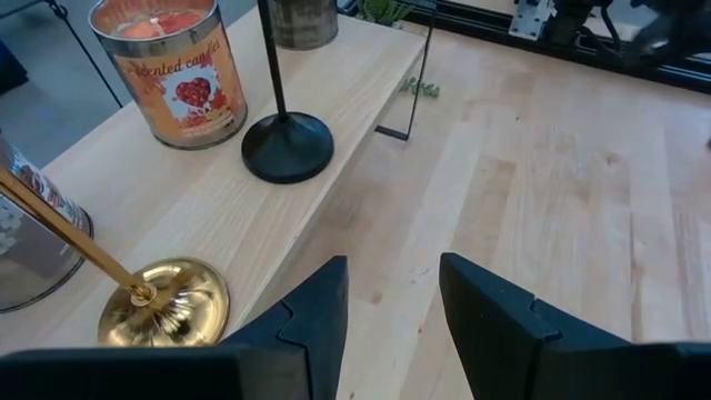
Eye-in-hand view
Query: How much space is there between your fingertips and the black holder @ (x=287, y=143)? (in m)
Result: approx. 0.165m
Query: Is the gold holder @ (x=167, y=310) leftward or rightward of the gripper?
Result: left
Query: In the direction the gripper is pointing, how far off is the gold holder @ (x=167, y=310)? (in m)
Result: approx. 0.053m
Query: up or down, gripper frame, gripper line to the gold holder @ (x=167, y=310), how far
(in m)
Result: down: 0.056m
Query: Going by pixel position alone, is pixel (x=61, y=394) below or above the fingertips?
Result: below
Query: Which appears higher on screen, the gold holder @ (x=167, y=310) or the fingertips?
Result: the fingertips
